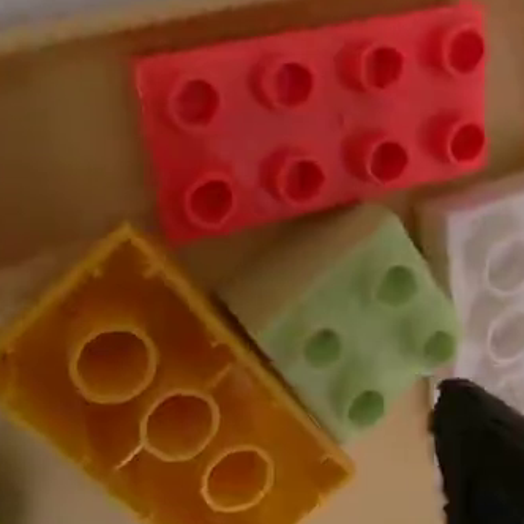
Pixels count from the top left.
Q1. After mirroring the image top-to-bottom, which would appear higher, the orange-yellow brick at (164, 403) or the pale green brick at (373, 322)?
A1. The orange-yellow brick.

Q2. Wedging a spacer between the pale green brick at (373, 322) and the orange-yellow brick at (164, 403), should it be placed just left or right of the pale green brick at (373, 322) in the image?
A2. Left.

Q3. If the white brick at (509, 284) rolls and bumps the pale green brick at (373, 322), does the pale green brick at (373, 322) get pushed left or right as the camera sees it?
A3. Left.

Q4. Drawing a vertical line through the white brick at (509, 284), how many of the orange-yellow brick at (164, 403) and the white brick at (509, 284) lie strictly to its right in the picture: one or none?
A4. None.

